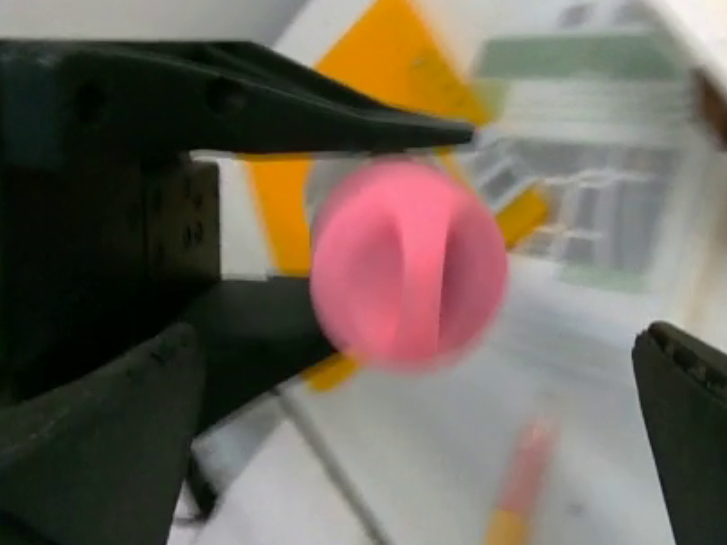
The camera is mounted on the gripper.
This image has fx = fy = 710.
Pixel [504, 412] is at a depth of 47.1 centimetres.
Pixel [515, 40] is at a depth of 56.1 centimetres.
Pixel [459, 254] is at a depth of 14.1 centimetres.
